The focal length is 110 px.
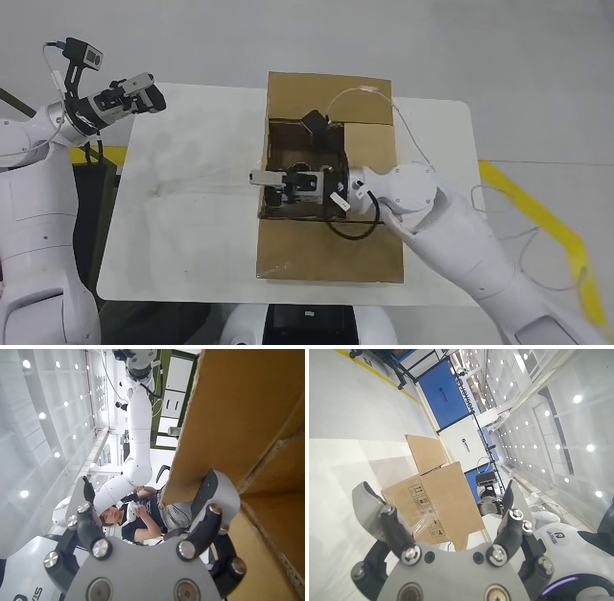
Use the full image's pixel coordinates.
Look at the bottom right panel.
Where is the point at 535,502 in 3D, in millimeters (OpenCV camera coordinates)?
(4241, 1363, 5876)

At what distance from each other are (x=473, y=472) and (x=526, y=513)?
10.836 feet

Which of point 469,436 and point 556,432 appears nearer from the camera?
point 469,436

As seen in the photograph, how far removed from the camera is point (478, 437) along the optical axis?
3.01 meters

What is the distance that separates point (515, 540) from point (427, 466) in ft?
1.07

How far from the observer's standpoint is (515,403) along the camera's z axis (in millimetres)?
5608

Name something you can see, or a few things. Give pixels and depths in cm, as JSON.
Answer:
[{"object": "box", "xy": [442, 497], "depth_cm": 33.9}]

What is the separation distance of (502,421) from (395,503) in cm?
807.9

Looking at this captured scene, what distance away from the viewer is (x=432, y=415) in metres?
3.15

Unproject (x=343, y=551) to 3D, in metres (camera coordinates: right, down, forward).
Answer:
(-0.242, 0.161, 0.224)

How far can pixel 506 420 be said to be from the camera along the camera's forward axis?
720.7cm

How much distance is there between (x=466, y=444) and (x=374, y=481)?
2.99 m

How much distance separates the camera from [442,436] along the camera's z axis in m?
3.27

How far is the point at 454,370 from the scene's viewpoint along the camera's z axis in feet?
9.16

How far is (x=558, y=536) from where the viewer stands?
409 mm

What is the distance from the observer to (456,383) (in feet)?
9.22

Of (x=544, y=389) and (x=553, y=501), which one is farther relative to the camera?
(x=553, y=501)

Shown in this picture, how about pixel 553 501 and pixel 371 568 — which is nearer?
pixel 371 568
